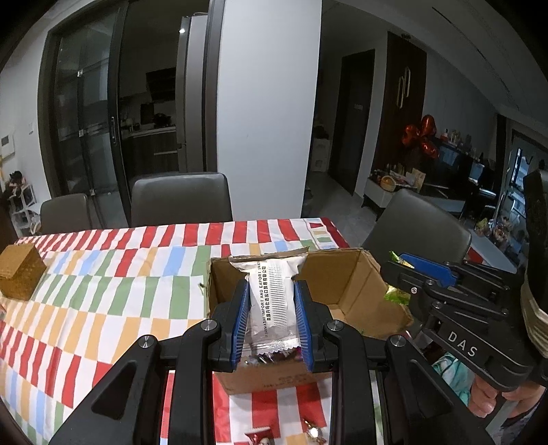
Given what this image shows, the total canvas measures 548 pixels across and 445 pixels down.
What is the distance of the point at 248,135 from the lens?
3.822ft

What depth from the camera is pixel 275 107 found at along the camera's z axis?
109.0 centimetres

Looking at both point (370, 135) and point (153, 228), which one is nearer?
point (153, 228)

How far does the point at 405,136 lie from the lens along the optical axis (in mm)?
1904

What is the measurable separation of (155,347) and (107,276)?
48.7 centimetres

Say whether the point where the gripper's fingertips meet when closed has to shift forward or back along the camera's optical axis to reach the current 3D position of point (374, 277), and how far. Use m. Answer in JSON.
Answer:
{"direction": "forward", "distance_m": 0.144}

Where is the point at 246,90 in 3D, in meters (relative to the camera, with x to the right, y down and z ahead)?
(-0.144, -0.815, 1.004)

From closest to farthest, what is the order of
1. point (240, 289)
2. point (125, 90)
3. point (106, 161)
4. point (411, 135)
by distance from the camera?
point (240, 289)
point (106, 161)
point (411, 135)
point (125, 90)

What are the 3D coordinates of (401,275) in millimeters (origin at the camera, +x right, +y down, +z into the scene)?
(94, 31, 129)

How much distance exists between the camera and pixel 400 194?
2.216 ft

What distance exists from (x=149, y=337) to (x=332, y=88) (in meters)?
3.840

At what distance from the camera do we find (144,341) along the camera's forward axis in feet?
0.204

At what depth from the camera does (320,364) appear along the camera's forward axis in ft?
0.212

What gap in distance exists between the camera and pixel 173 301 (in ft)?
1.211

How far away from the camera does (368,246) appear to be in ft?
2.638

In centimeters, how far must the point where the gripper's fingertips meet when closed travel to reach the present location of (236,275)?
16.0

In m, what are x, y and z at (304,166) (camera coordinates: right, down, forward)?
(0.223, -0.443, 1.344)

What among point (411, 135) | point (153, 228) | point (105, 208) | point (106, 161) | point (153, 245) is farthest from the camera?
point (411, 135)

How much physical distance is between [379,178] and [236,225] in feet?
6.725

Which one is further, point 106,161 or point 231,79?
point 106,161

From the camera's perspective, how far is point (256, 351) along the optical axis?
11.3 centimetres

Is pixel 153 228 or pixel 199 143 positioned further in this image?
pixel 199 143

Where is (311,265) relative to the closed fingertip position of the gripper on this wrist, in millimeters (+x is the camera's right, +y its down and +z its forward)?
(58, 12, 167)

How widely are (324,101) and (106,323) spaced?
3943 mm

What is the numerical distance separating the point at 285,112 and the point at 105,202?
5.059 ft

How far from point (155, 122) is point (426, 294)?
3.777 metres

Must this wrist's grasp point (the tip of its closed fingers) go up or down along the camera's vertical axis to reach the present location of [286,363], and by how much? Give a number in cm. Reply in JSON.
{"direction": "down", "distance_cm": 7.9}
